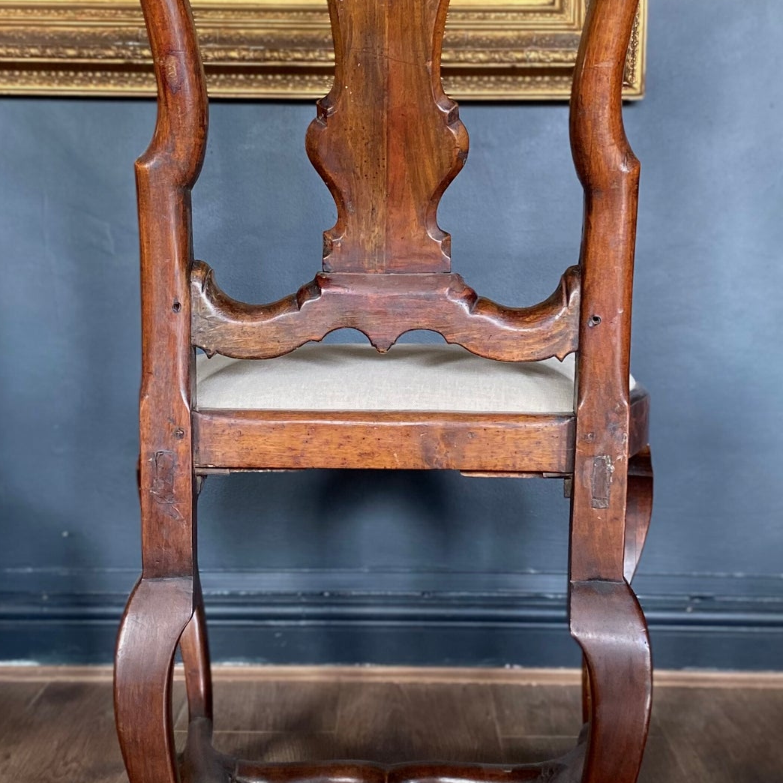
the upholstered cushion observed depth (cm) = 107.5
point (600, 601) z distance from camera (cm) = 104.6
direct distance point (600, 601)–the upholstered cushion at (384, 382) (cm) = 23.1
point (422, 7) ↔ point (608, 383) distance (cm) = 31.0
estimated depth of point (163, 524) (cm) = 105.2
